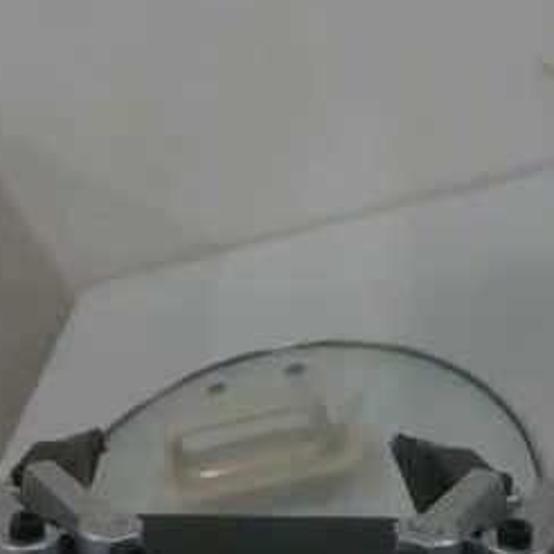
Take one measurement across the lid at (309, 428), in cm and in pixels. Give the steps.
Physical span ≈ 25.8 cm
Edge pixels: (116, 425), (526, 432)
Apparent span = √((526 − 116)² + (432 − 425)²) = 410 px
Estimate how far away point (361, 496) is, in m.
0.382
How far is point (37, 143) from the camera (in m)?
0.671
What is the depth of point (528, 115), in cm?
62.5
